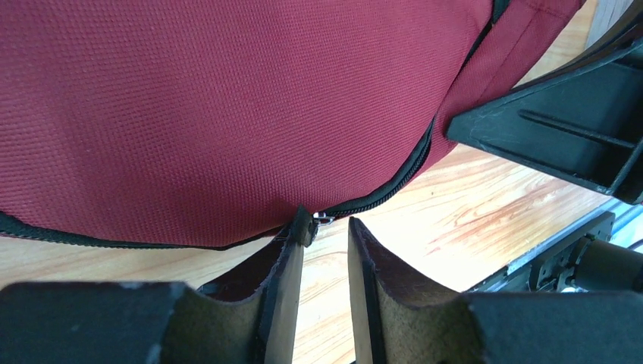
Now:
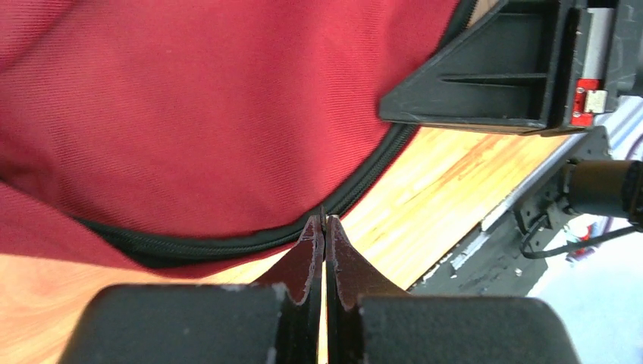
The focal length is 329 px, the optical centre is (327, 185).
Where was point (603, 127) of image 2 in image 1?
[614, 215]
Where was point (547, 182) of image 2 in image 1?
[565, 248]
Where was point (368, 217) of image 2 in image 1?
[435, 225]
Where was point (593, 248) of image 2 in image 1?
hidden
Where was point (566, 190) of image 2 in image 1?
[577, 261]
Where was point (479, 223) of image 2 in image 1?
[506, 267]
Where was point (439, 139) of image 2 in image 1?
[514, 171]
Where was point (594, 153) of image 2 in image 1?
[601, 235]
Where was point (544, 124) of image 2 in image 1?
moved
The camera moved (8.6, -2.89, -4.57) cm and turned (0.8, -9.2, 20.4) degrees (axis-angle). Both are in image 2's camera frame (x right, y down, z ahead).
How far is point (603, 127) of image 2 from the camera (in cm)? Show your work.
Same point in image 1: (614, 215)
Lens distortion: small
With the camera's turn undone = (614, 215) rotated by (-0.8, 9.2, -20.4) degrees = (713, 95)
Disparity in x = 713 - 603 = 110 px
Pixels from centre = 713 - 327 = 386 px
Depth = (focal length * move right - pixels from centre * move ahead) / disparity = (329 * 8.6 - 386 * (-4.57)) / 110 = (2829.4 - (-1764.02)) / 110 = 4593.42 / 110 = 41.8 cm
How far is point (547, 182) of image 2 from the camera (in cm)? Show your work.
Same point in image 1: (565, 248)
Lens distortion: small
With the camera's turn undone = (565, 248) rotated by (-0.8, 9.2, -20.4) degrees = (666, 152)
Disparity in x = 666 - 547 = 119 px
Pixels from centre = 666 - 327 = 339 px
Depth = (focal length * move right - pixels from centre * move ahead) / disparity = (329 * 8.6 - 339 * (-4.57)) / 119 = (2829.4 - (-1549.23)) / 119 = 4378.63 / 119 = 36.8 cm
